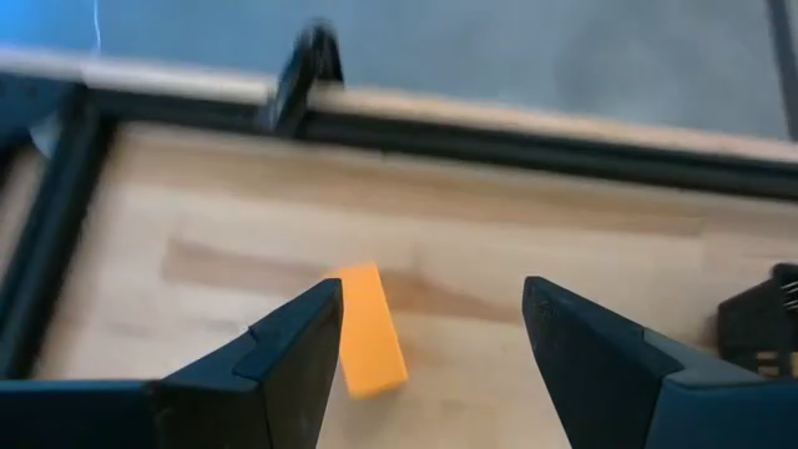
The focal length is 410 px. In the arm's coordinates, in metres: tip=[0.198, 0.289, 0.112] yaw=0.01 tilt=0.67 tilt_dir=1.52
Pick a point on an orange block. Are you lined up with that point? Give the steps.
Orange block: pixel (372, 331)
Going straight down, the gripper lands at: (410, 331)
Offset right in the picture ≈ -0.021 m
Offset up in the picture ≈ -0.003 m
Picture right, in the arm's axes = (cos(yaw), sin(yaw)) = (cos(0.01), sin(0.01)) = (1.000, 0.010)
Picture up, in the arm's axes = (-sin(yaw), cos(yaw)) = (-0.010, 1.000)
Move = offset right × picture right + offset up × picture up = -0.021 × (1.000, 0.010) + (-0.003) × (-0.010, 1.000) = (-0.021, -0.003) m
Target = tip + move = (0.198, 0.289) + (-0.021, -0.003) = (0.177, 0.286) m
Distance to move = √((-0.021)² + (-0.003)²) = 0.021 m
Lined up (within 0.02 m)? 0.021 ≥ 0.02, so no
